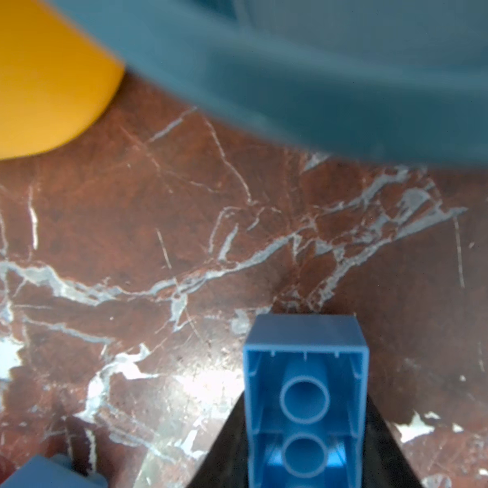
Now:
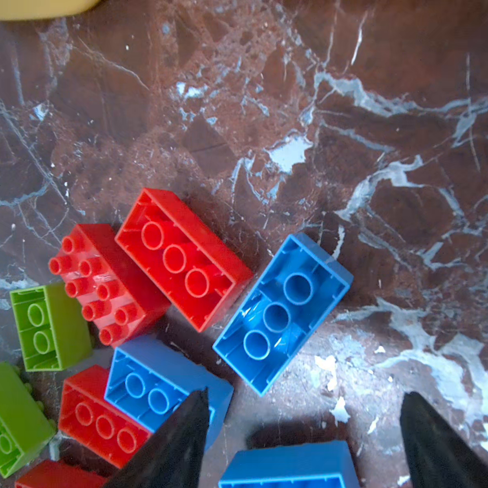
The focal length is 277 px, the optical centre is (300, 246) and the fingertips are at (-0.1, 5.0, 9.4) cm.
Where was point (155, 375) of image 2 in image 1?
out of view
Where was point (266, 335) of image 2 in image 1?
out of view
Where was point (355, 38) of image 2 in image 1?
[28, 218]
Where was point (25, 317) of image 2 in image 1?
out of view
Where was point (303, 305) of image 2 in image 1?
out of view
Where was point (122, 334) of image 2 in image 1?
out of view
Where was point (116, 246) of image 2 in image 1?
out of view
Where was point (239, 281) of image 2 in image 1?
out of view
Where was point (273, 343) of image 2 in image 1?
out of view
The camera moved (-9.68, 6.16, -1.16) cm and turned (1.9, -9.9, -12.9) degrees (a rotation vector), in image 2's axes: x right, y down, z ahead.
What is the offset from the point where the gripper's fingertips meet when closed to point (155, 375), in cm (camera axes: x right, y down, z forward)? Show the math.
Match in image 1: out of view, so can't triangulate
Estimated depth ≈ 14.2 cm
Right of the camera ≈ -7.4 cm
Down from the camera ≈ 6.2 cm
From the fingertips = (right, down, depth) − fingertips = (-7.4, 6.2, 14.2) − (-0.1, 5.0, 9.4) = (-7.3, 1.2, 4.8) cm
If I closed now, would that point be between the fingertips? no
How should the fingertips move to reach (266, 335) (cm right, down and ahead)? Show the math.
Match in image 1: out of view, so can't triangulate
Estimated depth ≈ 12.5 cm
Right of the camera ≈ -1.6 cm
Down from the camera ≈ 3.8 cm
From the fingertips = (right, down, depth) − fingertips = (-1.6, 3.8, 12.5) − (-0.1, 5.0, 9.4) = (-1.5, -1.2, 3.1) cm
If I closed now, would that point be between the fingertips? no
